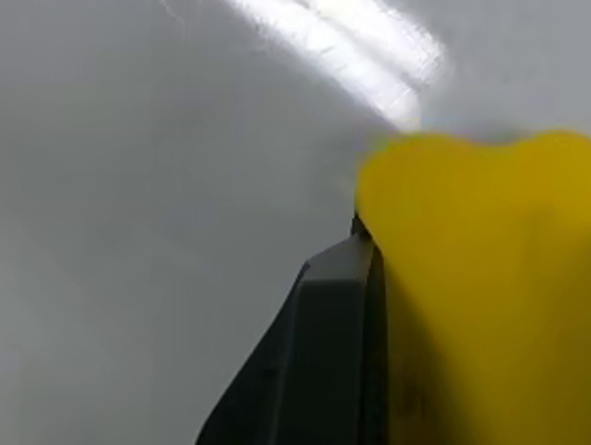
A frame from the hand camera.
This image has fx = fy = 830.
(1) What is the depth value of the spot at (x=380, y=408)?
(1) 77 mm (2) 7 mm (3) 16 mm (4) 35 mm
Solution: 1
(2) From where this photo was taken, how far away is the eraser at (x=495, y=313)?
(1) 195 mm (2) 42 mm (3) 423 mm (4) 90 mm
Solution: 4
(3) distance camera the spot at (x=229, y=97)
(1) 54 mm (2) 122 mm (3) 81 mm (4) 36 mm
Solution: 2
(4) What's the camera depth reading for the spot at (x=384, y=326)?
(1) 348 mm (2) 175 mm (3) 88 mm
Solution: 3
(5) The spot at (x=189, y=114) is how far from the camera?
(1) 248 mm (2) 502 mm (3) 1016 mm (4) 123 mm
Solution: 4
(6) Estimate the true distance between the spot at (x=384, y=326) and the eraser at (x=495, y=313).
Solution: 13 mm.
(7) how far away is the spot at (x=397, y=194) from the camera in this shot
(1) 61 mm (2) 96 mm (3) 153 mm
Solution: 2
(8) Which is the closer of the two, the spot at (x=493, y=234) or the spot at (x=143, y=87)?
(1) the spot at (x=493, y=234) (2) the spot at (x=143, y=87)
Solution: 1
